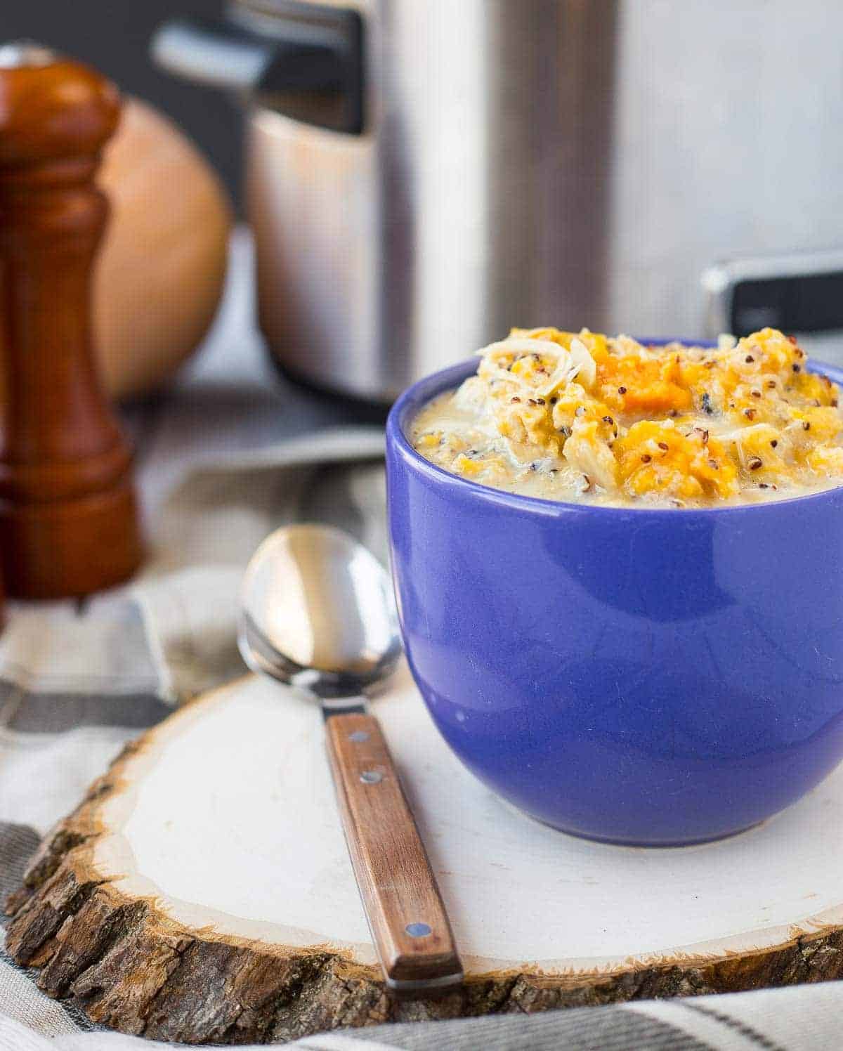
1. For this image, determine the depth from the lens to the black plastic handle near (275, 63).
77 centimetres
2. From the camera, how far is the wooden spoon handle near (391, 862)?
52 centimetres
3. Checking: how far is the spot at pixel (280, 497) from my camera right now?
79 centimetres
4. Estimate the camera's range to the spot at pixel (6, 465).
73 centimetres
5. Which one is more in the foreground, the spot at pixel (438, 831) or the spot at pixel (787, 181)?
The spot at pixel (438, 831)
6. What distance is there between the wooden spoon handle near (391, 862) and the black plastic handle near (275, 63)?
36 centimetres
